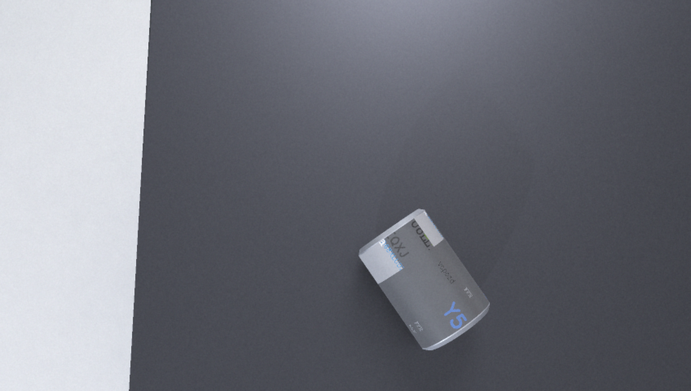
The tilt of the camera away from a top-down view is 8 deg.
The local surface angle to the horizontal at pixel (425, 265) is 6 deg.
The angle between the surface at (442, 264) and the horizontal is 28 deg.
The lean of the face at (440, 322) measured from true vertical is 68 deg.
